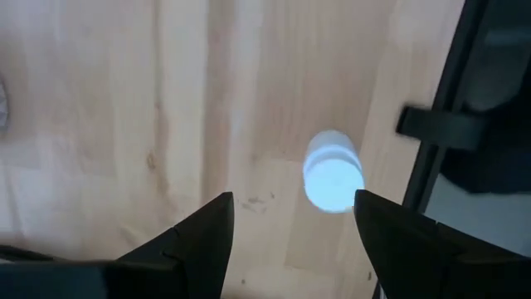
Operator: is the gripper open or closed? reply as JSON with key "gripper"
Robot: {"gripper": "open"}
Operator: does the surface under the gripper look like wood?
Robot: Yes, it's a light wood-grain surface.
Operator: how much to nudge the hand left or right for the spot near (431, 166)
Robot: right: 12.5 centimeters
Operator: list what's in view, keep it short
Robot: white cylindrical object, wooden surface, black gripper fingers, black structure at right, part of a greyish object at left edge
Operator: Along the gripper's axis, how far is the spot near (431, 166) ahead of the jaws?
Robot: 10.7 centimeters
